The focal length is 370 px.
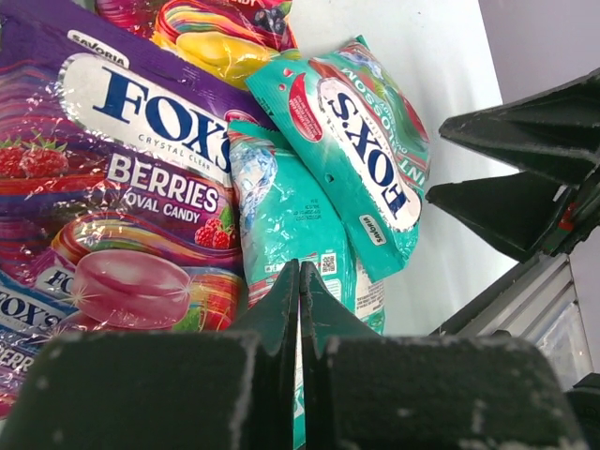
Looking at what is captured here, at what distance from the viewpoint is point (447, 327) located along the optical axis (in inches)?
13.56

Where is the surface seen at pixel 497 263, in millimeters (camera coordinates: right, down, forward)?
(218, 40, 410)

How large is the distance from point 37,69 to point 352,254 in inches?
6.88

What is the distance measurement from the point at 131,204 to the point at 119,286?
0.033 meters

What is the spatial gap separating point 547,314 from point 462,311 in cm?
18.4

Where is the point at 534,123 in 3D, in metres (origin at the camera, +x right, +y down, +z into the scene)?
(0.129, -0.058, 0.202)

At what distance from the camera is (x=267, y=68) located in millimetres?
190

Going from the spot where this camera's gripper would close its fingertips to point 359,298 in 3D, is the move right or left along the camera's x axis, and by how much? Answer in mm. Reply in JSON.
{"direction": "right", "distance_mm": 38}

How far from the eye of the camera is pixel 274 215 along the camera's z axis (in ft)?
0.619

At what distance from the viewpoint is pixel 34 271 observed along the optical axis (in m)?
0.128

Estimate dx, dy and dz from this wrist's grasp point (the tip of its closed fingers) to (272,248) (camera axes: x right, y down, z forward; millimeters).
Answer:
(-14, -7, 38)

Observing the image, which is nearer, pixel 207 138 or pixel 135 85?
pixel 135 85

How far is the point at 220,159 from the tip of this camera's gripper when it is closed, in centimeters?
7.6

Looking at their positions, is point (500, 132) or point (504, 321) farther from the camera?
point (504, 321)

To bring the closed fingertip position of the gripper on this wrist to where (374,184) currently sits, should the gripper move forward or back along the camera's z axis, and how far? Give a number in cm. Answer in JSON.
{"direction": "forward", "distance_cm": 5.4}

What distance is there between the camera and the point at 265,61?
205mm

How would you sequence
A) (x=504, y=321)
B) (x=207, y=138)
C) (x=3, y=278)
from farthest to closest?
(x=504, y=321)
(x=207, y=138)
(x=3, y=278)

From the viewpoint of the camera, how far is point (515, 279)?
0.437m

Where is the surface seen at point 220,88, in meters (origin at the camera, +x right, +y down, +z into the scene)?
(-0.043, -0.072, 0.190)

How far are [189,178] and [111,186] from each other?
3.4cm

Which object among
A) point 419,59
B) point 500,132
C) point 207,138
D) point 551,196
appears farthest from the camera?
point 419,59

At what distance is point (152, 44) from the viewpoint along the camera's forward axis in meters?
0.169

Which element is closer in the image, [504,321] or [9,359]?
[9,359]

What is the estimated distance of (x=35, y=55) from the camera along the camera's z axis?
13.1 centimetres

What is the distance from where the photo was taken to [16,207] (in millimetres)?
124

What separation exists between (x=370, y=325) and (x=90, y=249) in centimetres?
18.4

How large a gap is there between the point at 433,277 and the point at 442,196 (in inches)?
3.58
